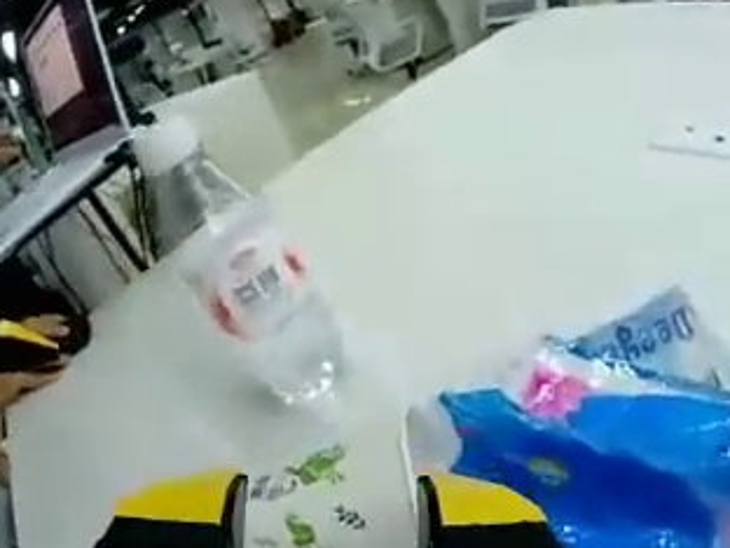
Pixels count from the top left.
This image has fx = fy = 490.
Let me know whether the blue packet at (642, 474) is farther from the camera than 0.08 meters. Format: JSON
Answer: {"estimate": true}
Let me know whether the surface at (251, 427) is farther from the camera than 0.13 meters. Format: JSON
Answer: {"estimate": true}
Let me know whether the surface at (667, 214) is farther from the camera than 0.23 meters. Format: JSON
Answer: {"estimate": true}
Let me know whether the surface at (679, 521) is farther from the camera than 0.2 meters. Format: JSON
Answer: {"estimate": false}
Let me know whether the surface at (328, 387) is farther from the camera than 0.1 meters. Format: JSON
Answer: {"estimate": true}
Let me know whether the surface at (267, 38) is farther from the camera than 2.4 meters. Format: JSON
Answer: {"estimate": true}
